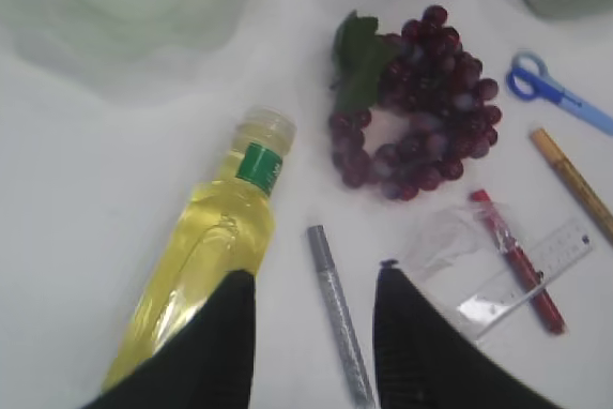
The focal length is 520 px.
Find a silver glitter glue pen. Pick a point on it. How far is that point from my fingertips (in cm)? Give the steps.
Where the fingertips would meet: pixel (316, 308), depth: about 12.0 cm
Silver glitter glue pen: pixel (328, 277), depth: about 37.9 cm
Ahead = object depth - fingertip depth = 37.9 - 12.0 = 25.9 cm
Right of the fingertips: about 1.4 cm
Down from the fingertips: about 4.6 cm
Distance = sqrt(ahead^2 + right^2 + down^2) = sqrt(25.9^2 + 1.4^2 + 4.6^2) = 26.3 cm
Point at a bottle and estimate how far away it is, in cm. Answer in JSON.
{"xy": [221, 235], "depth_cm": 32.3}
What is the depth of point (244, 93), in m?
0.42
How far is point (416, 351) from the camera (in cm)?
8.4
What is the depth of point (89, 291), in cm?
34.3
